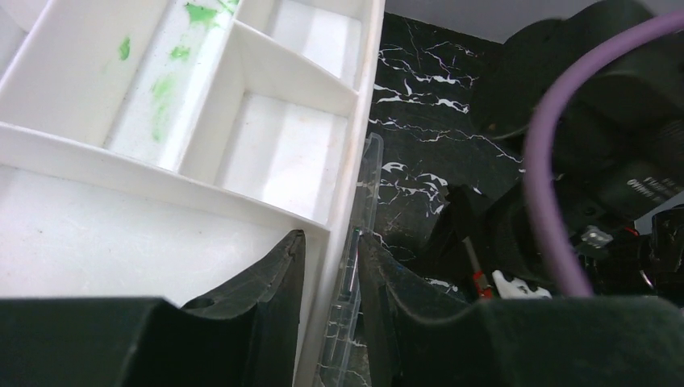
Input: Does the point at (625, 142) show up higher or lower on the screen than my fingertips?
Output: In the picture, the point at (625, 142) appears higher than the fingertips.
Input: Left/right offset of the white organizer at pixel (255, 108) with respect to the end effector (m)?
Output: 0.043 m left, more or less.
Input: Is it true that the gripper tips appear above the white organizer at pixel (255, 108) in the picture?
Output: No.
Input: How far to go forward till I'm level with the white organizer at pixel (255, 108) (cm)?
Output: The white organizer at pixel (255, 108): 8.2 cm.
